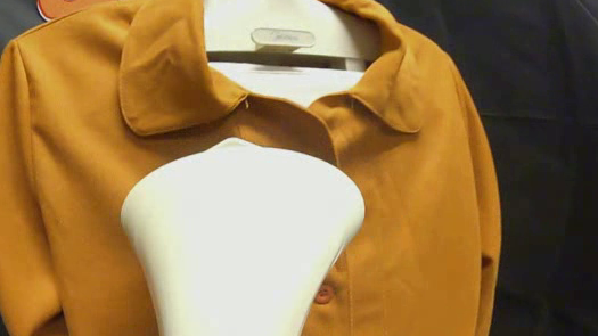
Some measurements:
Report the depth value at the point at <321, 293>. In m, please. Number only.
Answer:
0.245
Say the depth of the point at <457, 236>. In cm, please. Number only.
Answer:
29.4
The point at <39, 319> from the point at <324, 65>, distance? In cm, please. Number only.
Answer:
29.7
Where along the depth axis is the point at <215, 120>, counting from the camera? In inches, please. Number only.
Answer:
8.9
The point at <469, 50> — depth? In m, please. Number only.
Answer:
0.795
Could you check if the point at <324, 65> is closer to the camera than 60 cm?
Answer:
Yep
